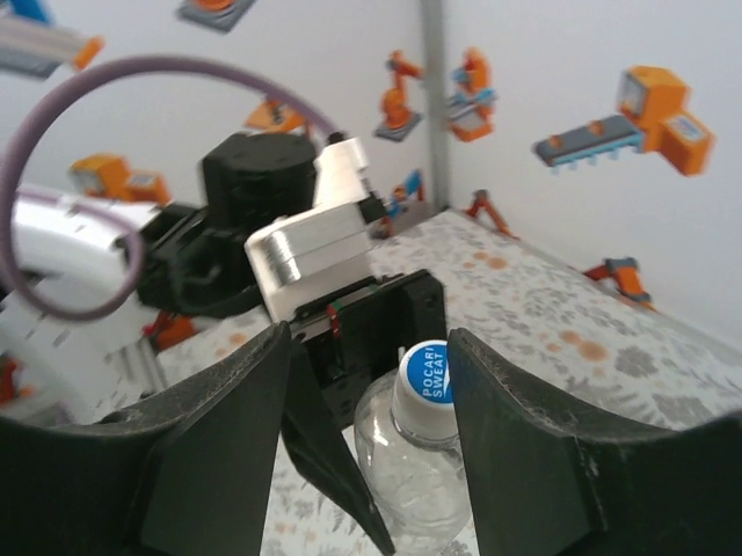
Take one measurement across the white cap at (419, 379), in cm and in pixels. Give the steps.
True span ≈ 3.4 cm
Endpoints: (415, 347), (427, 438)
Span in the image = √((427 − 415)² + (438 − 347)²) = 92 px
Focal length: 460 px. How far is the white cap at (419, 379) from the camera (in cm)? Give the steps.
Distance = focal length × true span / span in the image = 460 × 3.4 / 92 = 17.0 cm
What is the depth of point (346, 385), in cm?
26.4
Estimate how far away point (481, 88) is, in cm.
89.3
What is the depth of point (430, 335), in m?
0.251
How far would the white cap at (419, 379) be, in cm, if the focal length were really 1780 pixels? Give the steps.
Distance = focal length × true span / span in the image = 1780 × 3.4 / 92 = 65.8 cm
